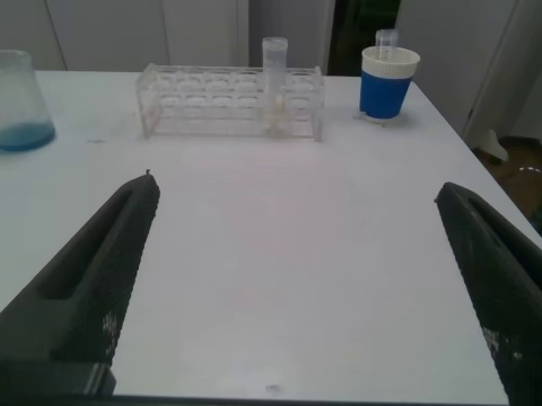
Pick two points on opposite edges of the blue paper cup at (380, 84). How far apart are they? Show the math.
True span ≈ 6.3 cm
Endpoints: (362, 83), (408, 86)
Span in pixels = √((408 − 362)² + (86 − 83)²) = 46 px
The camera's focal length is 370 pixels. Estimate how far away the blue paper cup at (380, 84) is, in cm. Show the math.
Depth = focal length × true span / span in pixels = 370 × 6.3 / 46 = 50.7 cm
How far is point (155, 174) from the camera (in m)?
0.427
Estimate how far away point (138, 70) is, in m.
1.408
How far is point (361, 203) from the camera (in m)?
0.391
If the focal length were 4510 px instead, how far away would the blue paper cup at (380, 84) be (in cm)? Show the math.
Depth = focal length × true span / span in pixels = 4510 × 6.3 / 46 = 617.7 cm
